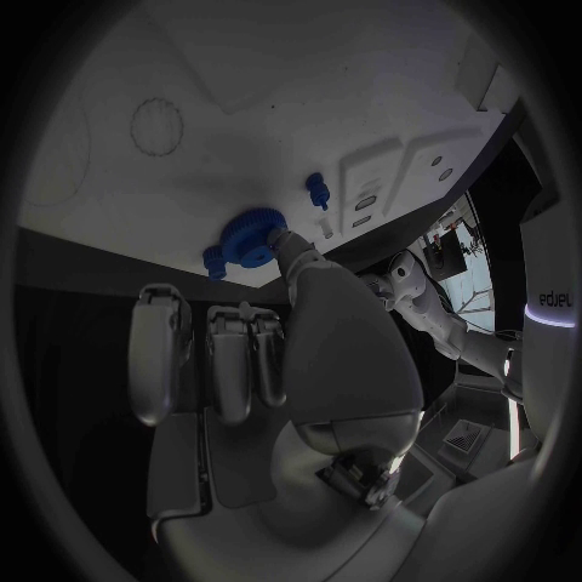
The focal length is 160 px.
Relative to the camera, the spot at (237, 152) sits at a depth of 7.0 cm.
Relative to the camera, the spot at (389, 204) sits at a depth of 16.2 cm.
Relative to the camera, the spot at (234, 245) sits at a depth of 12.4 cm.
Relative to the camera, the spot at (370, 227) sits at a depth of 22.6 cm.
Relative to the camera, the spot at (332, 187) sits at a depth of 12.3 cm.
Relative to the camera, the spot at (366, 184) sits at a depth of 11.9 cm.
